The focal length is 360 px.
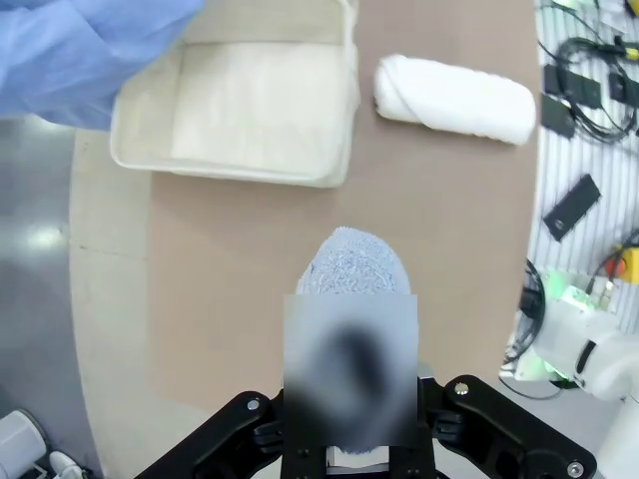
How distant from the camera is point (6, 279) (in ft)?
5.577

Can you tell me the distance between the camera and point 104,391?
65.23 inches

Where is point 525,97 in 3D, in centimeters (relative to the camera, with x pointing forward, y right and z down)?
(39.2, 27.2, -19.2)

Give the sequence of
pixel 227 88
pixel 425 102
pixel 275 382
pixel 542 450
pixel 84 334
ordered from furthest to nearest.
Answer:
pixel 84 334 → pixel 275 382 → pixel 227 88 → pixel 425 102 → pixel 542 450

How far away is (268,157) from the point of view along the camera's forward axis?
509mm

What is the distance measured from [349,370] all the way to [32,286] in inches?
91.62

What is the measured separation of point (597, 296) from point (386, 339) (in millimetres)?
721

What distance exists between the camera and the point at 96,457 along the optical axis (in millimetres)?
1755

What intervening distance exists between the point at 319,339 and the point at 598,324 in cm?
62.3

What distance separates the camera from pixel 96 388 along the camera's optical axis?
5.458 ft

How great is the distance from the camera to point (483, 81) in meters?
0.400

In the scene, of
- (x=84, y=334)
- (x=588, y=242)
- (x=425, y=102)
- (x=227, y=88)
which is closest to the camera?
(x=425, y=102)

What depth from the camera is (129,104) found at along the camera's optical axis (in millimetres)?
407

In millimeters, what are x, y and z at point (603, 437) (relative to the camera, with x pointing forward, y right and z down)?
(984, 1170, 794)

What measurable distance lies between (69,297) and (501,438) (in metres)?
2.093

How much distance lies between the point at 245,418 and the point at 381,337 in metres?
0.047

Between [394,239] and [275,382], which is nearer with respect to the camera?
[394,239]

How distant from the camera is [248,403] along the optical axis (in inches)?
3.96

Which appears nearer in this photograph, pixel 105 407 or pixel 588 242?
pixel 588 242

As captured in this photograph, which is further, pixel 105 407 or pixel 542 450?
pixel 105 407

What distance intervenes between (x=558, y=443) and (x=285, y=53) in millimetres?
544

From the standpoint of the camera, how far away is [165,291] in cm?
55.9

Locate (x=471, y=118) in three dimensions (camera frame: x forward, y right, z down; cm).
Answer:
(41.2, 19.5, -16.0)
